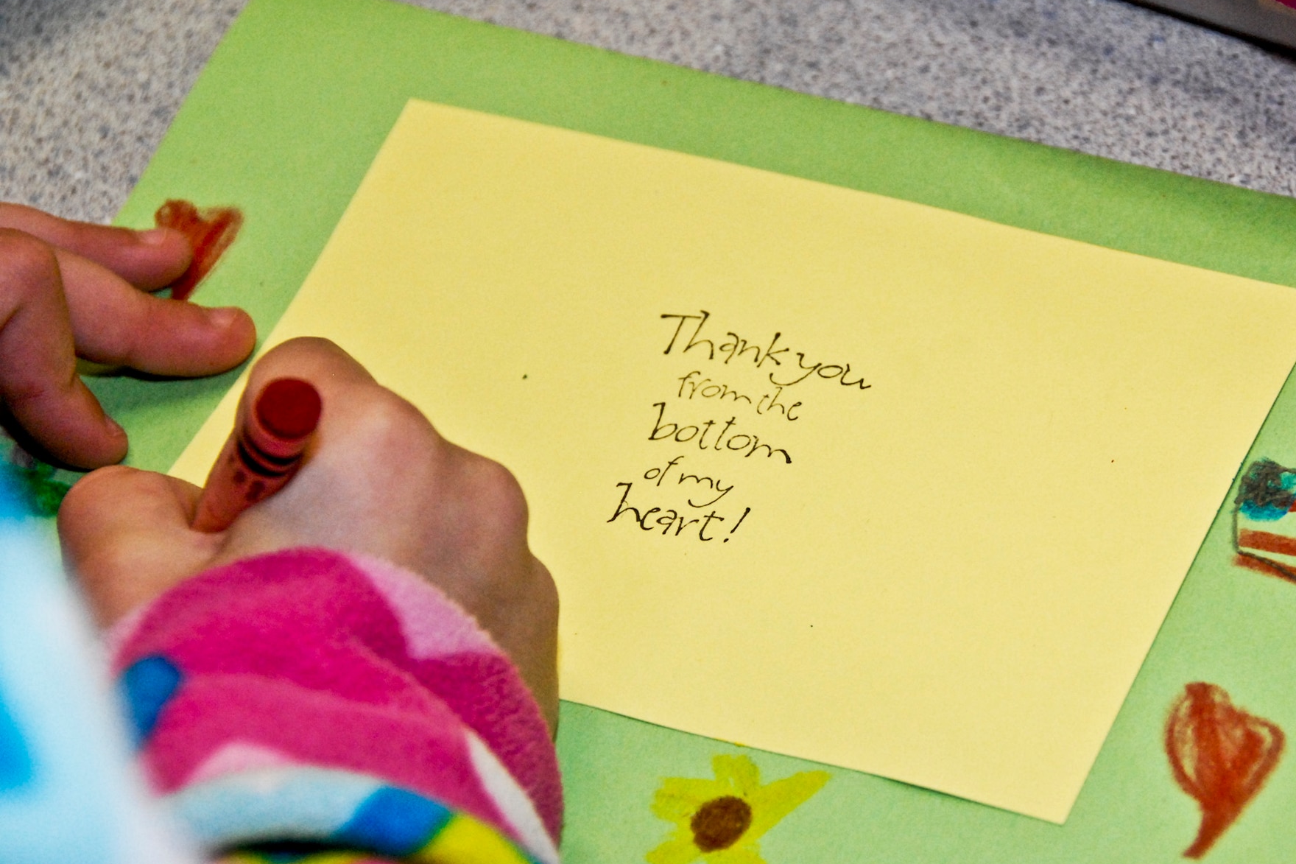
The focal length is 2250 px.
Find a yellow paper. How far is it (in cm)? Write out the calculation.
Pixel: (820, 491)
Edge pixels: (325, 261), (1182, 571)
Apparent span = √((1182 − 325)² + (571 − 261)²) = 911 px
Real span ≈ 13.8 cm
Depth = focal length × real span ÷ apparent span = 2250 × 13.8 ÷ 911 = 34.1 cm
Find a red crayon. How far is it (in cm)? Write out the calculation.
Pixel: (259, 453)
Edge pixels: (202, 531), (311, 384)
Apparent span = √((311 − 202)² + (531 − 384)²) = 183 px
Real span ≈ 2.3 cm
Depth = focal length × real span ÷ apparent span = 2250 × 2.3 ÷ 183 = 28.3 cm
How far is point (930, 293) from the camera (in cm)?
35.5
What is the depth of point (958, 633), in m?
0.321
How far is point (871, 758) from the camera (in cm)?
31.2
